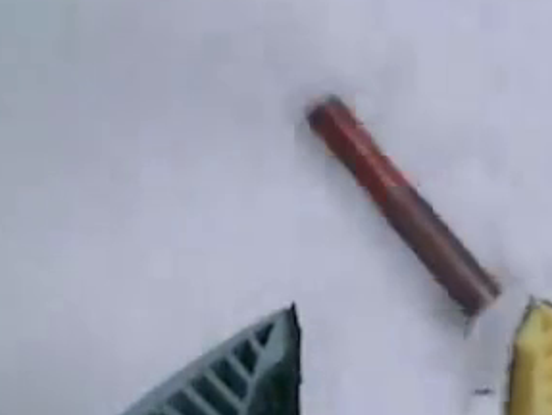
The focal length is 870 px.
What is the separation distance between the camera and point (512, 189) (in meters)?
0.191

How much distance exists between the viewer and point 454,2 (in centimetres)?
19.1

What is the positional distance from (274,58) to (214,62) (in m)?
0.014

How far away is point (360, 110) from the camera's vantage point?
0.196 m

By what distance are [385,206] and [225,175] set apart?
0.038 m

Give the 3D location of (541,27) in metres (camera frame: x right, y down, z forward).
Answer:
(0.059, -0.040, 0.188)

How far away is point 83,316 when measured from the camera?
0.691ft

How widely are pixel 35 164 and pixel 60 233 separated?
0.057 feet

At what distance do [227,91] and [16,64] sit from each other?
51 millimetres

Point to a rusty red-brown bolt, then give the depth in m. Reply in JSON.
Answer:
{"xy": [404, 208], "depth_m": 0.194}

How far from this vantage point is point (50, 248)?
211 millimetres

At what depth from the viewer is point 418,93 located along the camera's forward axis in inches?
7.62

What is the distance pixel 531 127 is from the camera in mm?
189

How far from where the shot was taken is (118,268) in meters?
0.208

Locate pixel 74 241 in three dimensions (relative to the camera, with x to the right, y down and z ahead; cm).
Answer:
(-4.7, 0.8, 21.0)
